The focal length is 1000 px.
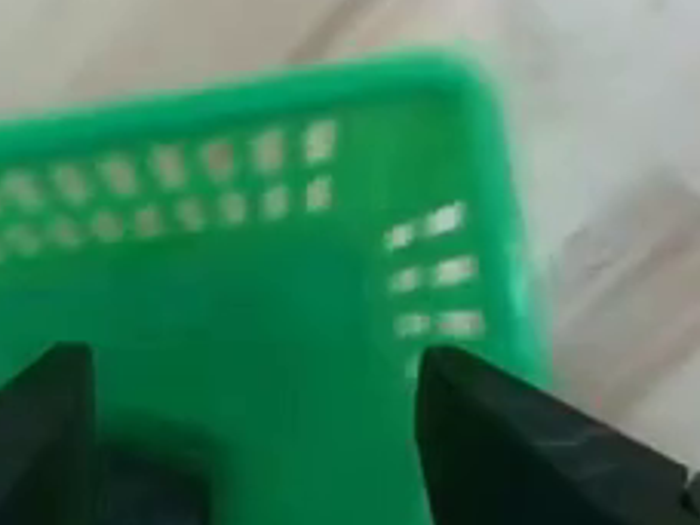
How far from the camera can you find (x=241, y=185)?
149 mm

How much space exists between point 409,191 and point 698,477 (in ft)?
0.261

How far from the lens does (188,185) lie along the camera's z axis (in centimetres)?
14.3

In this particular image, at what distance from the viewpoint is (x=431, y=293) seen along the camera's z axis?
0.153 metres

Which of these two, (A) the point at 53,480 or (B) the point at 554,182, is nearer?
(A) the point at 53,480

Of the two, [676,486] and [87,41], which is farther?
[87,41]

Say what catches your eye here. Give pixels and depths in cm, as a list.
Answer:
- green bin (69, 237): 16.1 cm

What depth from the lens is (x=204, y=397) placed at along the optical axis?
0.173 metres

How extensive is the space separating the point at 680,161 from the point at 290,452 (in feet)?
0.278

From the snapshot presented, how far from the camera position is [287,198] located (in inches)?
6.40

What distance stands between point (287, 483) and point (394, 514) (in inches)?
0.74

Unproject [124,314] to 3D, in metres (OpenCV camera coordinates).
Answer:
(-0.040, 0.009, 0.173)

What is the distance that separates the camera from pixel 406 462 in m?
0.176

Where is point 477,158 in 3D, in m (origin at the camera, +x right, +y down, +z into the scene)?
(0.015, -0.013, 0.126)

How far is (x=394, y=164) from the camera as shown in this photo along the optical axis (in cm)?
14.7

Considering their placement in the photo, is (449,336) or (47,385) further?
(449,336)

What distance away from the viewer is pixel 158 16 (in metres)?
0.178
